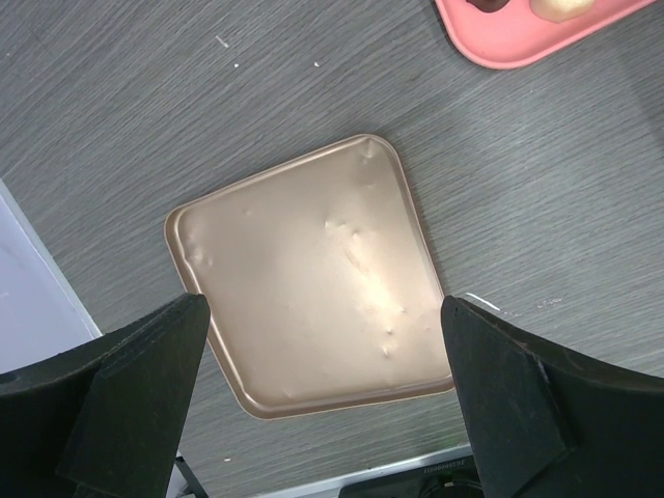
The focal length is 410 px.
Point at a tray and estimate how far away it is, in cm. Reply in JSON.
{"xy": [307, 258], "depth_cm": 29.3}
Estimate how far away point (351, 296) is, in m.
0.292
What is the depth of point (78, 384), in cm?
7.2
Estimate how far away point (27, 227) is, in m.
0.362
